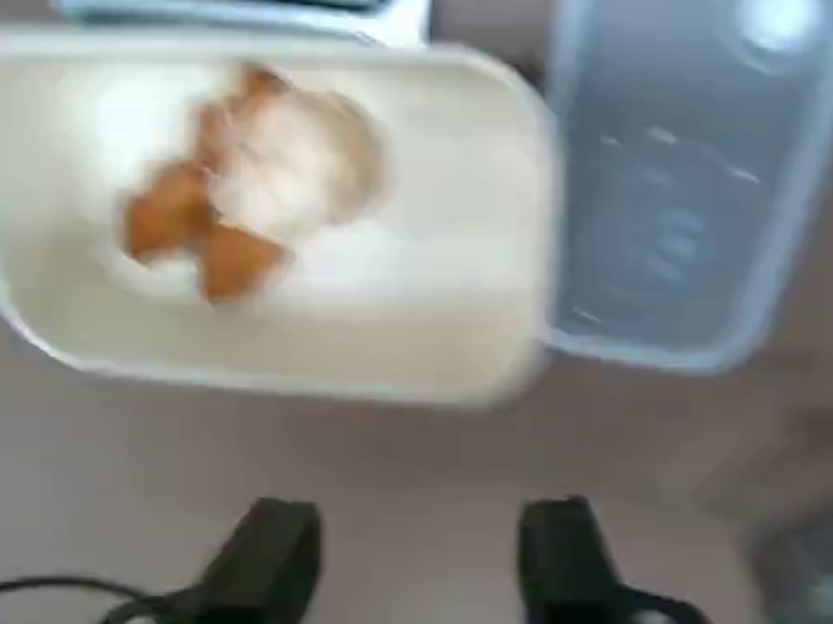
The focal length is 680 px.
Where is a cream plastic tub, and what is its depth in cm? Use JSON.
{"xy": [419, 301], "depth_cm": 28.0}
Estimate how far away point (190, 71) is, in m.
0.249
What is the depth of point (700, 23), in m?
0.258
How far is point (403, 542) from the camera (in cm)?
40.8
